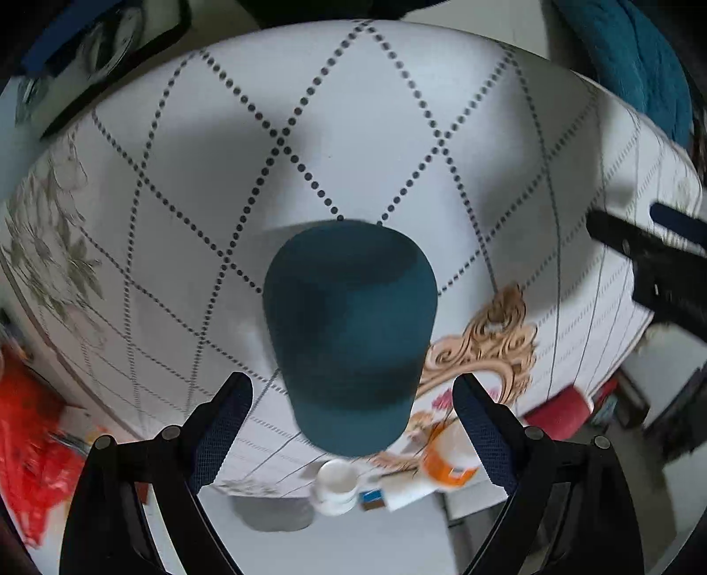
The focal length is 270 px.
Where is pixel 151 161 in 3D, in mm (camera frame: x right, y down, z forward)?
(-94, -66, 88)

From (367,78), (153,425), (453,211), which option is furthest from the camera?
(153,425)

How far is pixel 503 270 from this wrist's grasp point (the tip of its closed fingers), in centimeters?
11.3

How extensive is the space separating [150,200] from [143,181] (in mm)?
11

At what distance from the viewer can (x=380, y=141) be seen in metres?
0.10

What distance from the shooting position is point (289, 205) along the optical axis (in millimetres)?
116

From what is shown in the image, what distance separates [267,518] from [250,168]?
4.621 ft

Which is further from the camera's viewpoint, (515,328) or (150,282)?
(515,328)

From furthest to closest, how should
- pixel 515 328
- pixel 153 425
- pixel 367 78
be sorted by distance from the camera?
pixel 153 425 > pixel 515 328 > pixel 367 78

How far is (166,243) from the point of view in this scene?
114 mm

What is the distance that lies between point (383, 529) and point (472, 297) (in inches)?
52.51

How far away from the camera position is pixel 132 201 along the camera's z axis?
9.7 centimetres

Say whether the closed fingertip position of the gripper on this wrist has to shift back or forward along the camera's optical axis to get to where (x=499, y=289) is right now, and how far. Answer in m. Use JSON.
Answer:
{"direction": "forward", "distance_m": 0.032}

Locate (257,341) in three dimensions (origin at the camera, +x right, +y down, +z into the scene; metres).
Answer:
(-0.061, 0.026, 0.167)

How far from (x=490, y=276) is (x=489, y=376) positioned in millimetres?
120

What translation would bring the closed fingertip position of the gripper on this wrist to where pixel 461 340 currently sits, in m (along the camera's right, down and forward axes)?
(0.080, -0.008, 0.057)

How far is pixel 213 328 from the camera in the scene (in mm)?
155

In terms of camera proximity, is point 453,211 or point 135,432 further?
point 135,432

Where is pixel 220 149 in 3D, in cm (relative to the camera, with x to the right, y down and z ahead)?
(-5.6, -6.5, 9.2)

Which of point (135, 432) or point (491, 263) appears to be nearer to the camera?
point (491, 263)

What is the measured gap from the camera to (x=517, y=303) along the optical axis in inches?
6.69

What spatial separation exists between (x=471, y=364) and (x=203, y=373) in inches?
8.50

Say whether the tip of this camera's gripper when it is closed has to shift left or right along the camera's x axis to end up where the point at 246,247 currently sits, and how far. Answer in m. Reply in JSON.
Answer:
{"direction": "left", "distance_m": 0.053}

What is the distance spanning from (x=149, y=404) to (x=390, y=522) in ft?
4.17

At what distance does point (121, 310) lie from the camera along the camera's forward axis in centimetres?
13.7

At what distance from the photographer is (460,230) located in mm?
133

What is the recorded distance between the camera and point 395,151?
10.5cm
